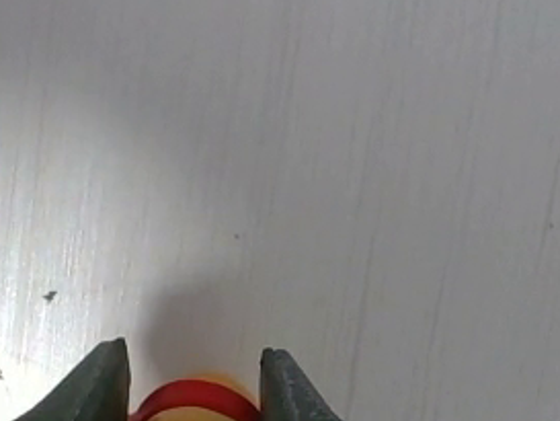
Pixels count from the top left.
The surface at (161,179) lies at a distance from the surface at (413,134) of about 5.2 cm.
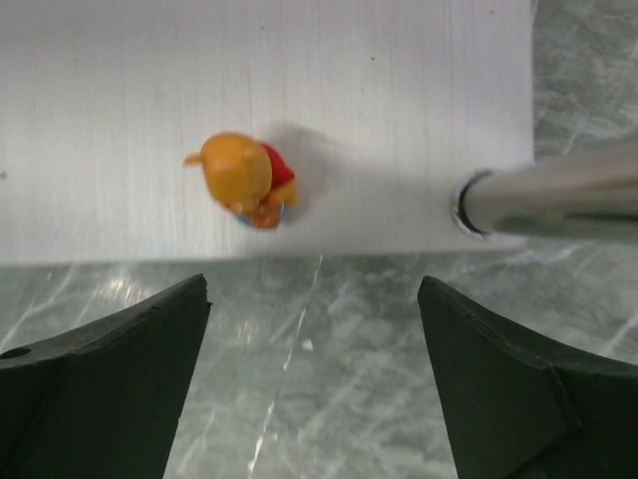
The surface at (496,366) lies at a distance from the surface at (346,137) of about 11.5 cm.
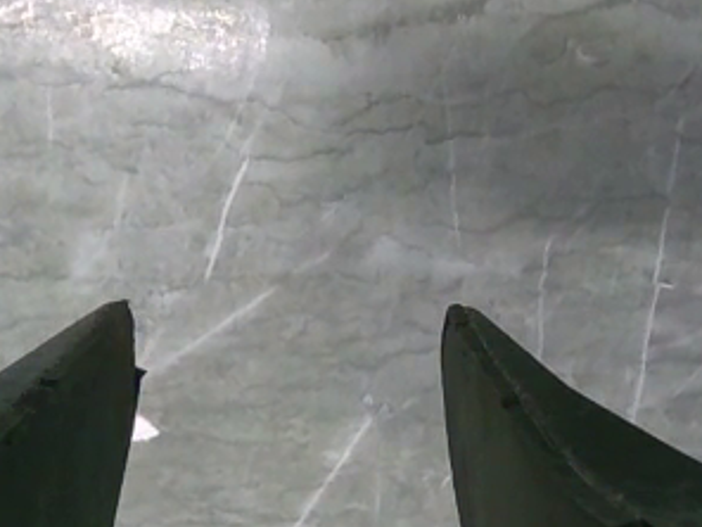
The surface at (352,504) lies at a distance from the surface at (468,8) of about 12.8 cm.
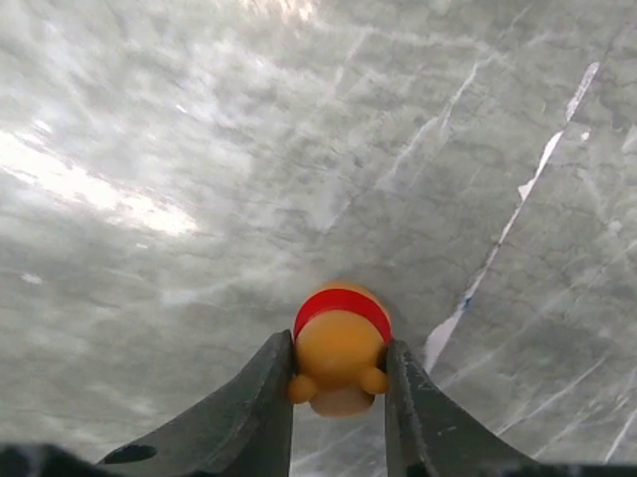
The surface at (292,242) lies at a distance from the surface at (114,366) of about 6.9 cm.
